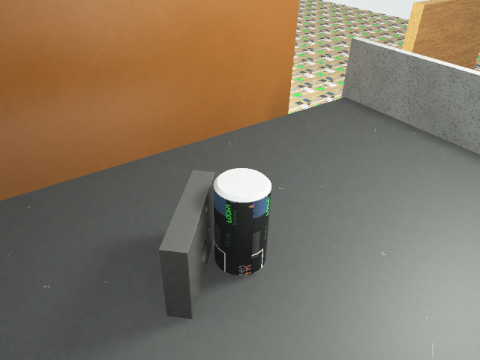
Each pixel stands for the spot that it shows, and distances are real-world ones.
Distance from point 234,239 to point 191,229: 6.4 cm
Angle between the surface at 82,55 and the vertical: 0 deg
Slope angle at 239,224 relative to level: 90 deg
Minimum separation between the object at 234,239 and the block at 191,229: 0.8 cm
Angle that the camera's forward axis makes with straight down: 56 deg
